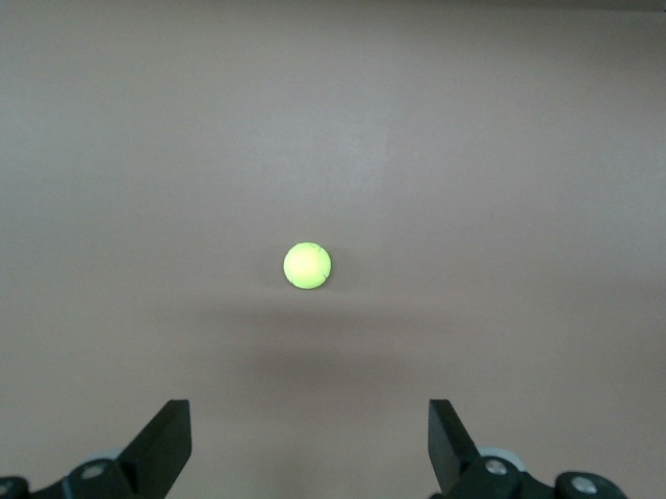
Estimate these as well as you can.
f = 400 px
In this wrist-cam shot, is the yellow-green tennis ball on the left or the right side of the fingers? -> left
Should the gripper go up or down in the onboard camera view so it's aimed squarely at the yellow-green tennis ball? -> up
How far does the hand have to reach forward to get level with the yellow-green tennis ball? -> 394 millimetres
